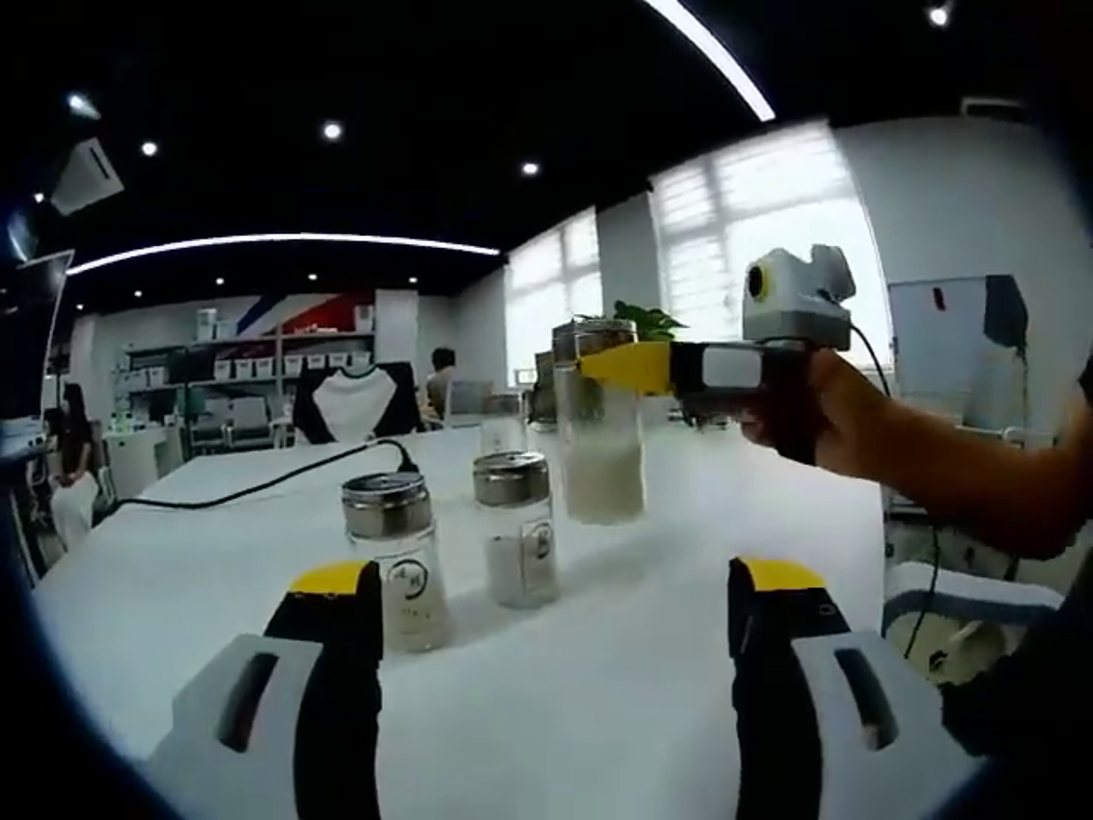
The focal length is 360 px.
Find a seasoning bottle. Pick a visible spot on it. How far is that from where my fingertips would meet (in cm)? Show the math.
Where the fingertips would meet: at (550, 550), depth ≈ 12.4 cm
Seasoning bottle: at (509, 479), depth ≈ 18.8 cm
Ahead = object depth − fingertip depth = 18.8 − 12.4 = 6.4 cm
Right of the fingertips ≈ -2.3 cm
Down from the fingertips ≈ -1.4 cm
Total distance = √(ahead² + right² + down²) = √(6.4² + (-2.3)² + (-1.4)²) = 6.9 cm
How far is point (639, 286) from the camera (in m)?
2.597
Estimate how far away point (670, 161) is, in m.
2.167
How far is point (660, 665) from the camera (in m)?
0.125
